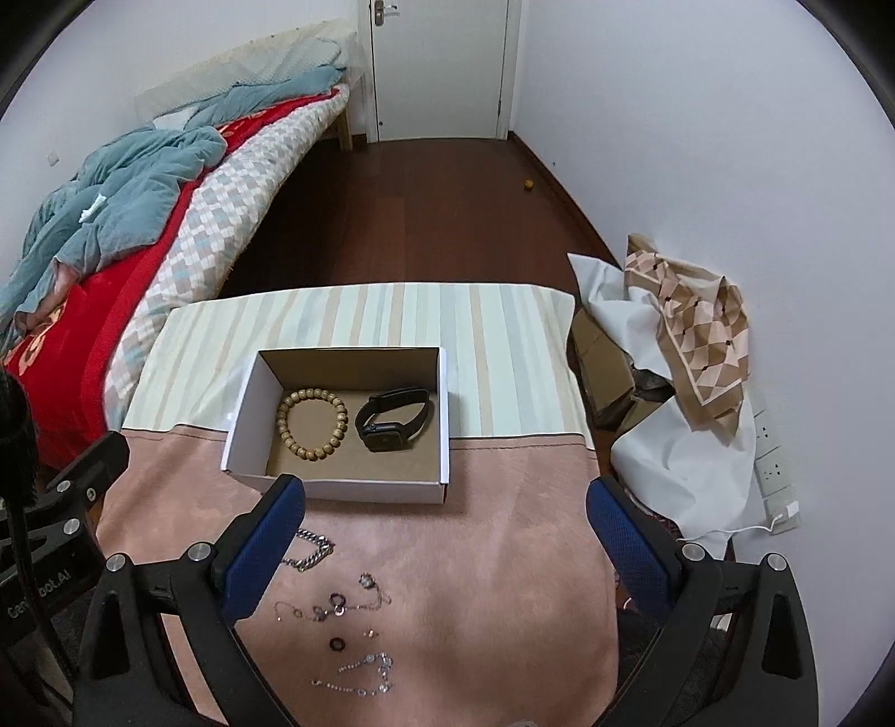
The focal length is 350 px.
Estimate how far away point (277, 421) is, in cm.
32.4
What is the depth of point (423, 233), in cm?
123.0
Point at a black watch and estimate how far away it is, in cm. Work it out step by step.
Location: (390, 435)
Opposite edges: (357, 429), (429, 411)
Span in the image = √((429 − 357)² + (429 − 411)²) = 74 px
Real span ≈ 6.9 cm
Depth = focal length × real span ÷ span in the image = 350 × 6.9 ÷ 74 = 32.6 cm
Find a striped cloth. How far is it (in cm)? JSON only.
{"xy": [510, 382], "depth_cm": 36.0}
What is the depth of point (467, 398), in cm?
34.8
